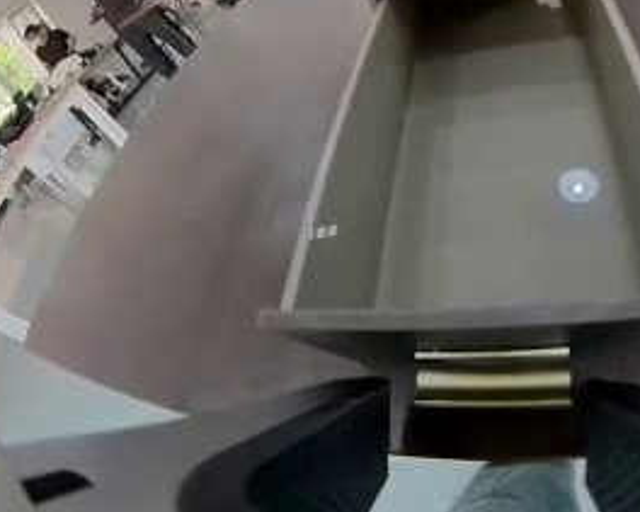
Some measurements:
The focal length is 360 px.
Is it the spot at pixel (170,163) or the spot at pixel (151,331) that's closer to the camera?
the spot at pixel (151,331)
Depth estimate for the spot at pixel (277,98), please. (in millimeters)
300mm
Which is further into the scene, the spot at pixel (190,382) or the spot at pixel (236,105)?
the spot at pixel (236,105)
What is the distance between the camera and the spot at pixel (219,57), in millimeters?
452mm
Along the viewing direction, how far away is the spot at pixel (505,178), in millimeters?
121mm
